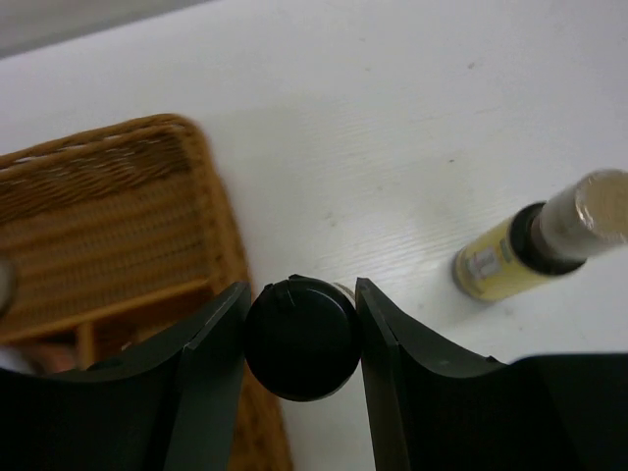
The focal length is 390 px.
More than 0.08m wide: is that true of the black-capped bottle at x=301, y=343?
No

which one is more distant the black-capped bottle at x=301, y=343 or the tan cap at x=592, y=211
tan cap

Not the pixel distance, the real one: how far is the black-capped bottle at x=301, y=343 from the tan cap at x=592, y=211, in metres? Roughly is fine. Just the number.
0.11

